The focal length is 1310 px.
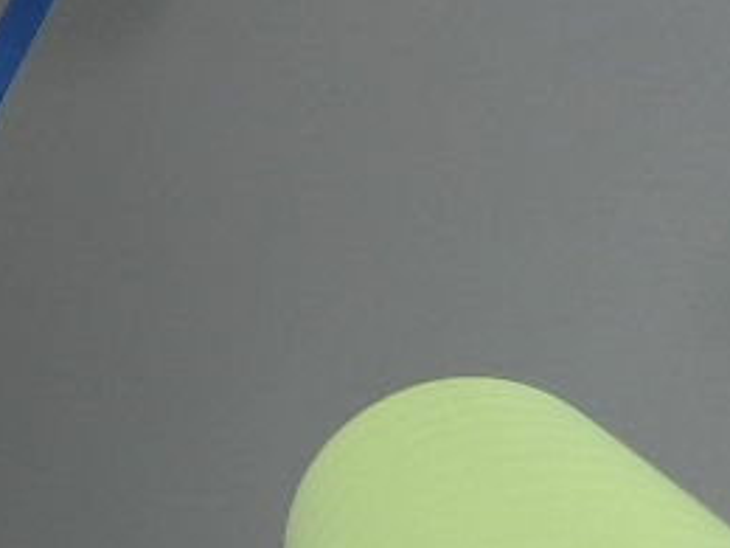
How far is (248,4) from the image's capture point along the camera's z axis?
33.4 centimetres

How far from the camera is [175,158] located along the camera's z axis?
33.8cm

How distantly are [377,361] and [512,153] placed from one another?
2.69 inches

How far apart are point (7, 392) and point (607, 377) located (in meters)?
0.170

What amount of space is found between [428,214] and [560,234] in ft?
0.129

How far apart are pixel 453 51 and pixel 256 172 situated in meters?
0.062

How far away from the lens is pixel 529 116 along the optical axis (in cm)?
36.4

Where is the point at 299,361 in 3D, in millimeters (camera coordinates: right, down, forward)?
(-18, 24, 362)

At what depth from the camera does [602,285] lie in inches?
15.03

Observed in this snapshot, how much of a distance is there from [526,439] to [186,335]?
0.598 ft

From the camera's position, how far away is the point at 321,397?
366 millimetres

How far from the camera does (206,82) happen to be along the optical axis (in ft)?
1.102

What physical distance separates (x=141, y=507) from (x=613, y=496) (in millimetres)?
215

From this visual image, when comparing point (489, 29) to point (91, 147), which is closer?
point (91, 147)

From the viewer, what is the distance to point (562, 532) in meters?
0.156

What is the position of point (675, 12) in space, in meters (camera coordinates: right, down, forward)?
(0.086, -0.073, 0.369)

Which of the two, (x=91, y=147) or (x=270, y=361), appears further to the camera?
(x=270, y=361)

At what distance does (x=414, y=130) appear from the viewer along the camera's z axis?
355mm

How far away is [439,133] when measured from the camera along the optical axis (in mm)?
357

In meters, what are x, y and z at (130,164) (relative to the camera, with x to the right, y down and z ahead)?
(-0.061, -0.028, 0.335)
